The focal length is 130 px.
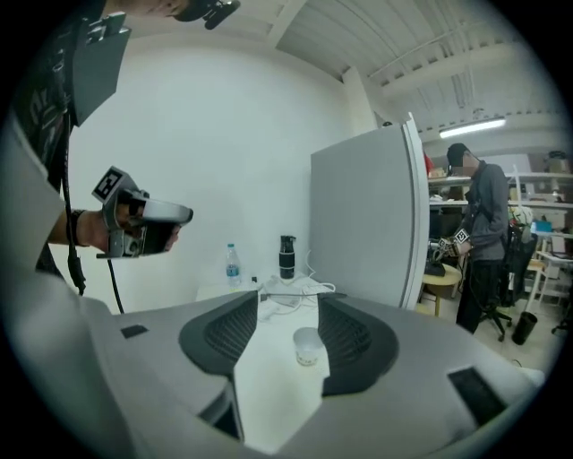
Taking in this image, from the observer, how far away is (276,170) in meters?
0.77

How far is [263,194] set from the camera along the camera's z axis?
0.74 m

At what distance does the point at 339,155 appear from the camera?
59.5cm

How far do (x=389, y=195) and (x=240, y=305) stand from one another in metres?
0.58

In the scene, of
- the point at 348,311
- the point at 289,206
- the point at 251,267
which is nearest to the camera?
the point at 348,311

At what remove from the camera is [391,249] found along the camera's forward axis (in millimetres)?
436

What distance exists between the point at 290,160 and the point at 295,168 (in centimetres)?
5.4

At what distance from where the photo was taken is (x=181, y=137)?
1.737ft

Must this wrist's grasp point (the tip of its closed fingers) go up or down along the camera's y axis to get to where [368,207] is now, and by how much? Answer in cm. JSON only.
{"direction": "up", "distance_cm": 13.1}

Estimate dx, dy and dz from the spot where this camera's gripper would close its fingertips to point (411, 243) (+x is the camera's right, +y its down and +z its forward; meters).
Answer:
(0.455, 0.008, 0.272)

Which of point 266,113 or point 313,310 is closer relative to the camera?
point 313,310

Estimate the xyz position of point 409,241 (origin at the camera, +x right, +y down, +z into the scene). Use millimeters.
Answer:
(443, 55, 383)

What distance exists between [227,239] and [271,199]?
32.9 centimetres

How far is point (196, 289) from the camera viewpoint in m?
0.60

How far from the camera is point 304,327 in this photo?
0.28m

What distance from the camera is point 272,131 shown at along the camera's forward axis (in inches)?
29.64

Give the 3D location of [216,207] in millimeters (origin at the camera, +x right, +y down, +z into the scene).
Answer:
(-353, -95, 636)

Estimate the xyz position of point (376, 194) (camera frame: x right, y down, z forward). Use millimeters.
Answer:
(363, -130, 477)

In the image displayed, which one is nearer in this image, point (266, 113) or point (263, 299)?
point (263, 299)

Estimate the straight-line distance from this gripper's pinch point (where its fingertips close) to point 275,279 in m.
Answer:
0.56

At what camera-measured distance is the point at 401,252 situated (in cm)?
40.6

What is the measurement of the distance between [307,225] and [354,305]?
2.644 ft

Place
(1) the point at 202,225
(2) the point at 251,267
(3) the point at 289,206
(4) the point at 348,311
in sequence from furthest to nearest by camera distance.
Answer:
(3) the point at 289,206, (2) the point at 251,267, (1) the point at 202,225, (4) the point at 348,311

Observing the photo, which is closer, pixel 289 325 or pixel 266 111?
pixel 289 325

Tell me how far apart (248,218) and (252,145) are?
1.389ft

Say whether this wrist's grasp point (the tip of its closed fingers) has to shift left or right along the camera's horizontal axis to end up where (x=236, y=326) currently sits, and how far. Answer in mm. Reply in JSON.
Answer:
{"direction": "left", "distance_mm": 26}

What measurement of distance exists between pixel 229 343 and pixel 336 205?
2.160ft
